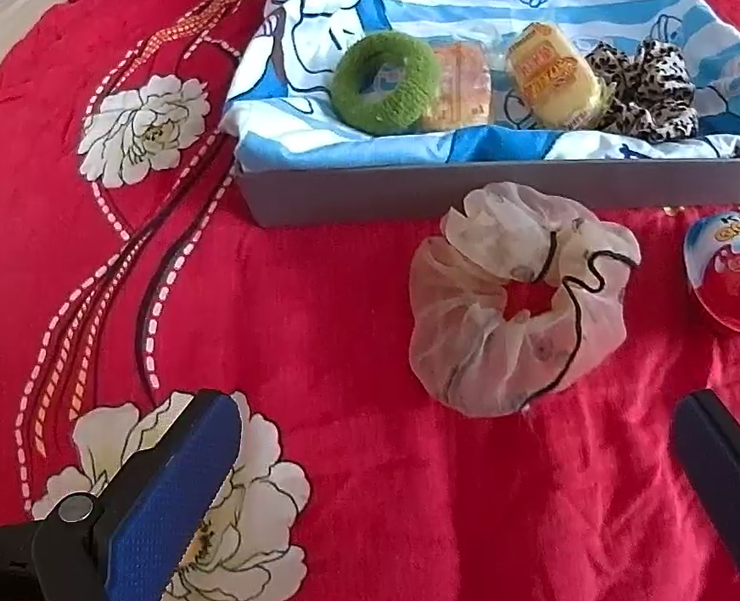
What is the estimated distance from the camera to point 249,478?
0.198 meters

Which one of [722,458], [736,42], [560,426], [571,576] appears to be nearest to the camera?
[722,458]

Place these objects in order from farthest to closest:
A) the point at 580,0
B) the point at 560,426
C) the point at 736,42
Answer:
the point at 580,0 → the point at 736,42 → the point at 560,426

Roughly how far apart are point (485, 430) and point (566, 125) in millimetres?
152

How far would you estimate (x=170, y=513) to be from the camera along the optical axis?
0.087 m

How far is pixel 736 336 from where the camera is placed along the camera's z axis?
196 mm

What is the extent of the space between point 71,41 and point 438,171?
32.5cm

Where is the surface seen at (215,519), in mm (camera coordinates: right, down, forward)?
(-65, 89, 195)

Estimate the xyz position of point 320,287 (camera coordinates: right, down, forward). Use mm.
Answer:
(-23, -6, 238)

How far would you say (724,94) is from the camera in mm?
241

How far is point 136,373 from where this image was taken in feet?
0.712

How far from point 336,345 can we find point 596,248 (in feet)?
0.370

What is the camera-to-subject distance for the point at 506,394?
0.593 feet

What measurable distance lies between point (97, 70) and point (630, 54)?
371 mm

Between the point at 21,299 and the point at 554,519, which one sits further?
the point at 21,299

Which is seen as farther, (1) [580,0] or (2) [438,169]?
(1) [580,0]

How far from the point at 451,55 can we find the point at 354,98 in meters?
0.061

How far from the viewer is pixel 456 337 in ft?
0.627

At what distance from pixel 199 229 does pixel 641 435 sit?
0.732ft

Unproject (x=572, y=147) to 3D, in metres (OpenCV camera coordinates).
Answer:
(0.091, -0.069, 0.218)

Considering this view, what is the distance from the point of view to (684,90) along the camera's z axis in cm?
23.8

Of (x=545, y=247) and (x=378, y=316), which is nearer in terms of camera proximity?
(x=545, y=247)

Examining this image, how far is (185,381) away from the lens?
219 millimetres
